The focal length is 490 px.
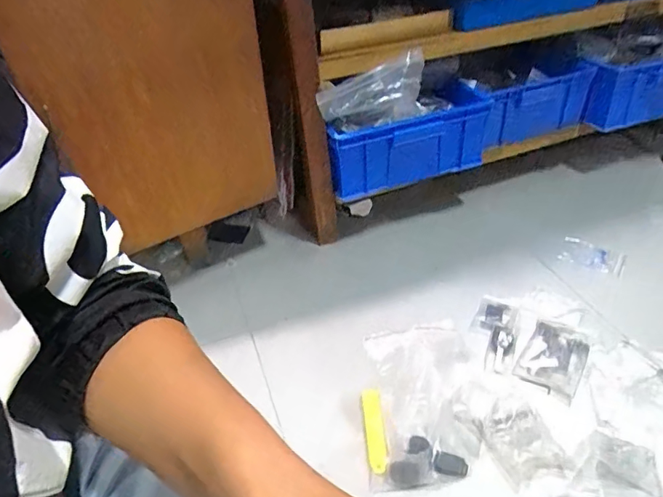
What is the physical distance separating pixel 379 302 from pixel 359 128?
0.33m

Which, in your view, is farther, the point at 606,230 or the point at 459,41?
the point at 606,230

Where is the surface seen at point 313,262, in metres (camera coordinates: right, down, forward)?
(-0.037, 0.029, 1.006)

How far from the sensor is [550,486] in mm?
636

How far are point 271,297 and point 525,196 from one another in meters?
0.63

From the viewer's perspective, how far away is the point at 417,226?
1.10 metres

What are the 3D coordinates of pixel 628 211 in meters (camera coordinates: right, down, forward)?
(0.661, -0.083, 1.083)

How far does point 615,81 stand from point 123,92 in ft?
3.11

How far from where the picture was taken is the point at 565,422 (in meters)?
0.69

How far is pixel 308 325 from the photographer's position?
0.93m

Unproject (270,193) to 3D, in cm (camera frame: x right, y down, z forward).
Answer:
(-11.5, -10.4, 92.2)

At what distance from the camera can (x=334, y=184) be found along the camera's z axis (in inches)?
38.22

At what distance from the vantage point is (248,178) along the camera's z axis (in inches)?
33.24

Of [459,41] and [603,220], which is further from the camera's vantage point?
[603,220]

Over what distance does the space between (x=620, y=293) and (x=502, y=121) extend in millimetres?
509

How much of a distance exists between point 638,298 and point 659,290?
0.04 m

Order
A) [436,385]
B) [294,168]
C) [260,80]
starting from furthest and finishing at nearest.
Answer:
1. [294,168]
2. [260,80]
3. [436,385]

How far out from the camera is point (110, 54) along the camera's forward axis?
2.353 ft

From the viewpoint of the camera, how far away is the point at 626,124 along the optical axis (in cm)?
112.8

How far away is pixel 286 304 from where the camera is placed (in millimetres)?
958

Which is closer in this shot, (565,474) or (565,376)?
(565,474)

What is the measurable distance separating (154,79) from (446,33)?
530 mm

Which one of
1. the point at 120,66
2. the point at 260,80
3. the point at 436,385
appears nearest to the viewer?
the point at 436,385
